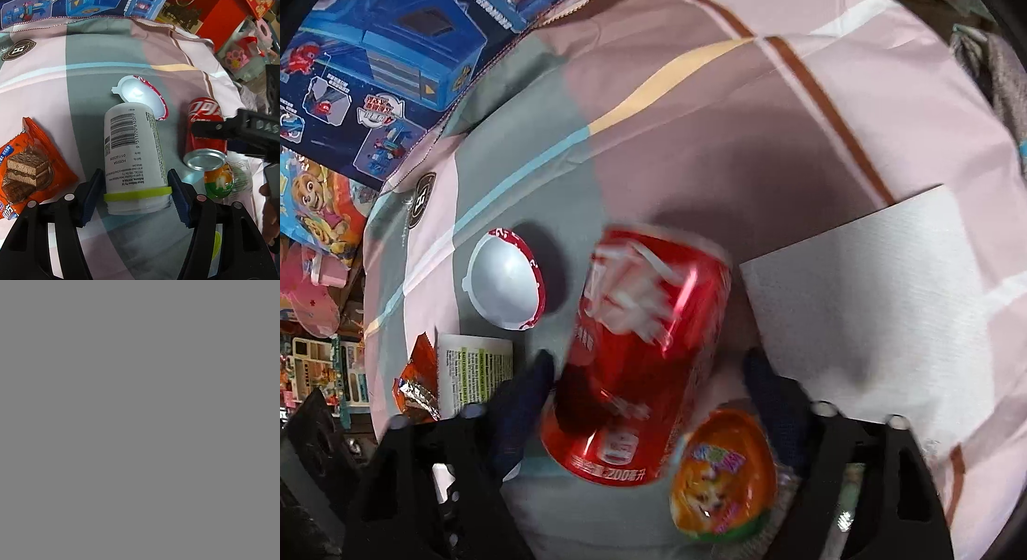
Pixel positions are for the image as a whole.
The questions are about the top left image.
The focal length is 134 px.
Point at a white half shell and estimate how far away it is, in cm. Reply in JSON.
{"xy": [140, 93], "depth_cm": 16.3}
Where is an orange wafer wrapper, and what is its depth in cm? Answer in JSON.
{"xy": [21, 162], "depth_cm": 7.3}
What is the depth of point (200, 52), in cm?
30.0
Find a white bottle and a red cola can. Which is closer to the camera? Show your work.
White bottle: at (132, 145), depth ≈ 9.4 cm
Red cola can: at (203, 110), depth ≈ 15.9 cm
Compare the depths: 9.4 < 15.9
Closer: white bottle
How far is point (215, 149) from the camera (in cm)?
12.3
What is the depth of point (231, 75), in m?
0.475
